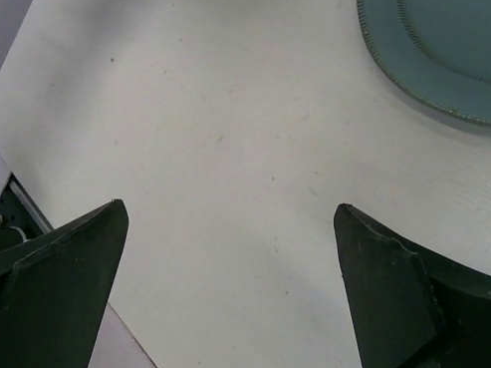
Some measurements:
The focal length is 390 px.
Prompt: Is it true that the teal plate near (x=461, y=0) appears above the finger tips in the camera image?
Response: Yes

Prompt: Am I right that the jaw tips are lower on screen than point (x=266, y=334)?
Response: No

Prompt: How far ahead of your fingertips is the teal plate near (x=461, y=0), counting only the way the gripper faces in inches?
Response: 6.5 inches

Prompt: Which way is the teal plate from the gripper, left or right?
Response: Right

